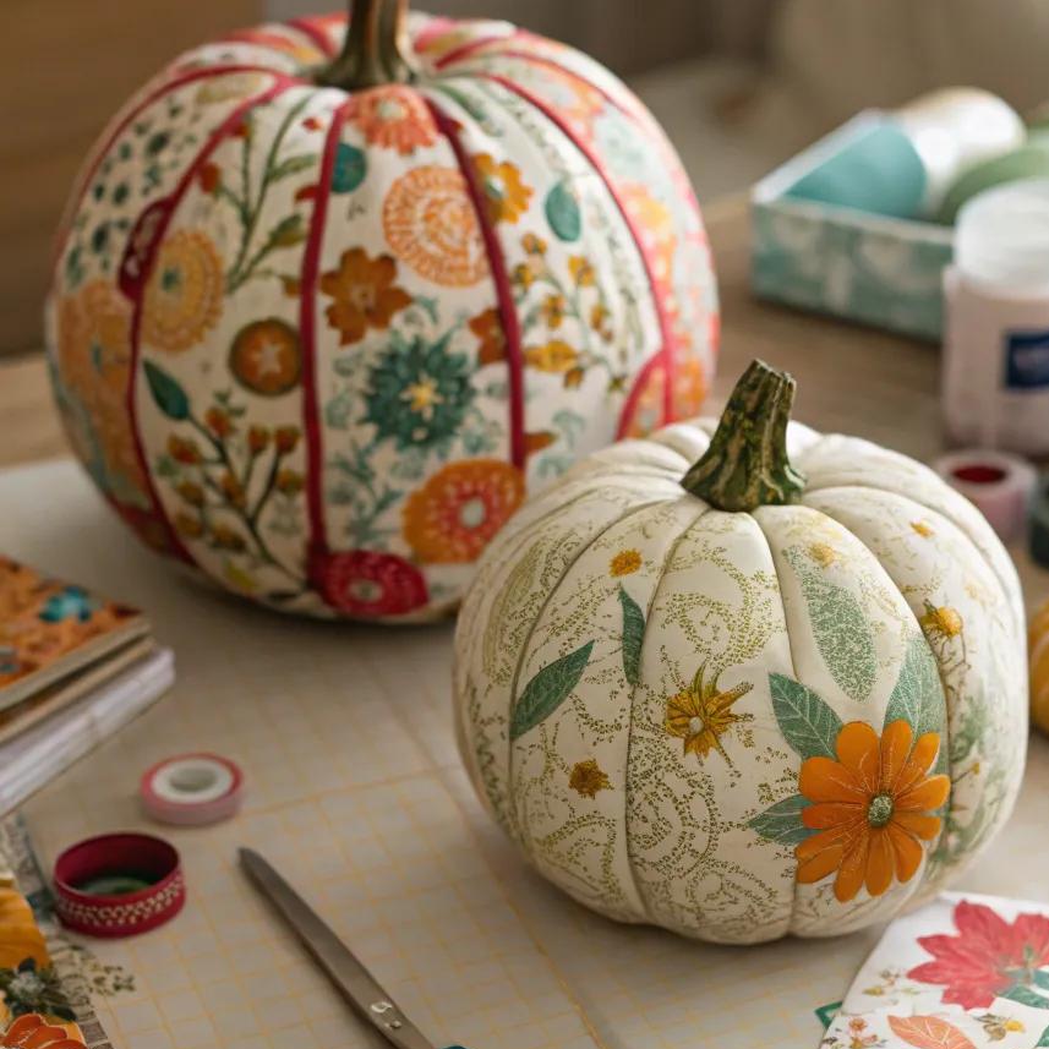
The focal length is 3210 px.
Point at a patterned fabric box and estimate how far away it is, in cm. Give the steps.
Pixel: (846, 249)
Edge pixels: (760, 182), (941, 323)
Apparent span = sqrt((941 - 760)^2 + (323 - 182)^2) = 229 px
True span: about 11.6 cm
Distance = focal length * true span / apparent span = 3210 * 11.6 / 229 = 162.6 cm
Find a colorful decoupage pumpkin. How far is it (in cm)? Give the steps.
Pixel: (369, 291)
Edge pixels: (87, 466), (650, 123)
Apparent span = sqrt((650 - 87)^2 + (466 - 123)^2) = 659 px
True span: about 26.8 cm
Distance = focal length * true span / apparent span = 3210 * 26.8 / 659 = 130.5 cm
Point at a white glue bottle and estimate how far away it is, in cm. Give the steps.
Pixel: (1021, 321)
Edge pixels: (1015, 449), (1027, 182)
Apparent span = sqrt((1027 - 1015)^2 + (449 - 182)^2) = 267 px
True span: about 12.3 cm
Distance = focal length * true span / apparent span = 3210 * 12.3 / 267 = 147.9 cm
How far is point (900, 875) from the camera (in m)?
1.144
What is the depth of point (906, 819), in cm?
113.5
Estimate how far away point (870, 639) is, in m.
1.120
